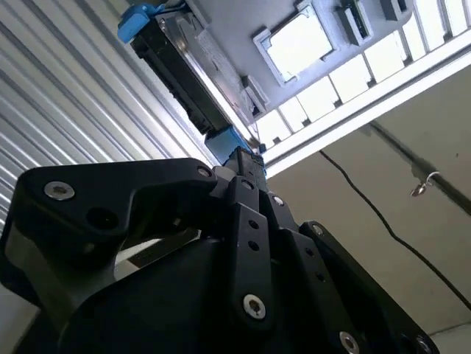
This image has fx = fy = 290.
> Determine whether the chip at <298, 45> is wider than 10 centimeters. (Y/N)
N
> farther from camera: the chip at <298, 45> or the disk at <184, 71>? Answer in a sentence.
The chip, it's more distant.
